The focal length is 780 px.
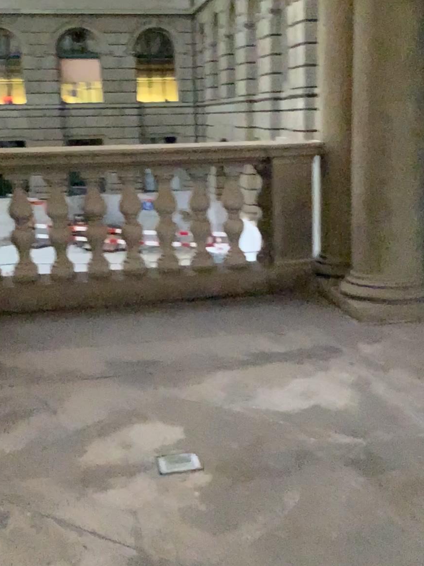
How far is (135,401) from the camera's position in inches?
133

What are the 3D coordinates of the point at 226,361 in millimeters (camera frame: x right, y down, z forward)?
(75, 389, 3868)

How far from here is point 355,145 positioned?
4.44 meters

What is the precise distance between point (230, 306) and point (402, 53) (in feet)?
5.95

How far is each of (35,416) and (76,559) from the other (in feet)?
3.78

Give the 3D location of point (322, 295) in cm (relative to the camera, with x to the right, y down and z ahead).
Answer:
(71, 8, 496)

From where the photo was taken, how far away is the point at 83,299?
4912 mm

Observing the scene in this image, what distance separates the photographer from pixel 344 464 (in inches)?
106

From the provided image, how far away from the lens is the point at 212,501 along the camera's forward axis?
246 centimetres

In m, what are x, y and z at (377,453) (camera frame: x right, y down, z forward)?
(0.59, 0.61, 2.77)

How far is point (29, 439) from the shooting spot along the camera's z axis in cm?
302

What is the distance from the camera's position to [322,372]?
3.65m

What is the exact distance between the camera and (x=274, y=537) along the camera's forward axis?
2.23m

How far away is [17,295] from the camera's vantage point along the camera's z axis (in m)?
4.80
